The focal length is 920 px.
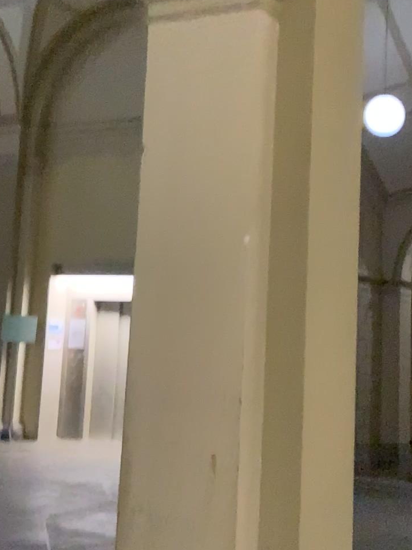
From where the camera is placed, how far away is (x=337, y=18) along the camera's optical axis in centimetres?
410

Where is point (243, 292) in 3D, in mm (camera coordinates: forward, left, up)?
(3730, -152, -70)

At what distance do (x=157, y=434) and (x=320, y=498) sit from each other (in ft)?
2.50

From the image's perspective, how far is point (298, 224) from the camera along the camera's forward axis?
3928 mm

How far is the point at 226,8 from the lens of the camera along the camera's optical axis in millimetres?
3844

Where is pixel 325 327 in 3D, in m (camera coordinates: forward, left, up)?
(4.03, -0.52, -0.23)

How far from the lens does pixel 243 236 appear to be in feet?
12.3

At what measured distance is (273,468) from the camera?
3730 mm

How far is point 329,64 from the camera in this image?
4075mm

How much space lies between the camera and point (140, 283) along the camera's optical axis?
4.00 m

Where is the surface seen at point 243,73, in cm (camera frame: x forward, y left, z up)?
(380, -16, 84)

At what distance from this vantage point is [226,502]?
3.67 metres

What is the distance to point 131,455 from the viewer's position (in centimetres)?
394
